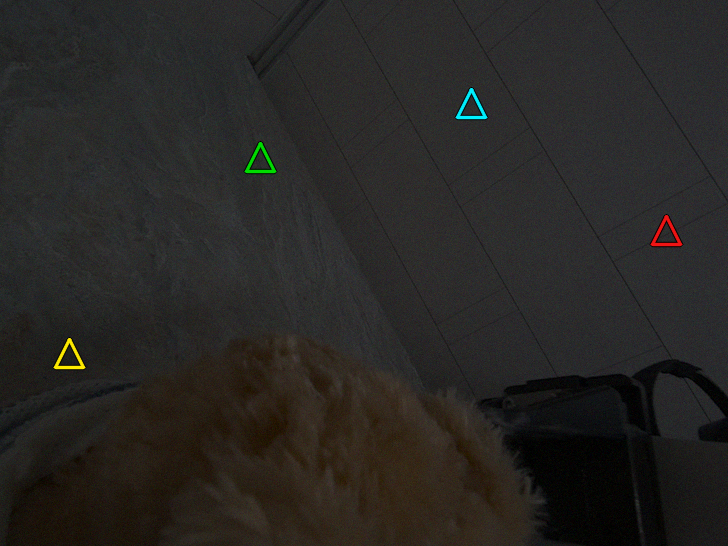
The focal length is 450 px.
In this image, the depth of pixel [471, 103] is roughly 0.74 meters.
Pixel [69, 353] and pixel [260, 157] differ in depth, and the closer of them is pixel [69, 353].
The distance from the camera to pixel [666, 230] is 0.68 meters.
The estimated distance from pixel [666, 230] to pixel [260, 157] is 0.56 meters.
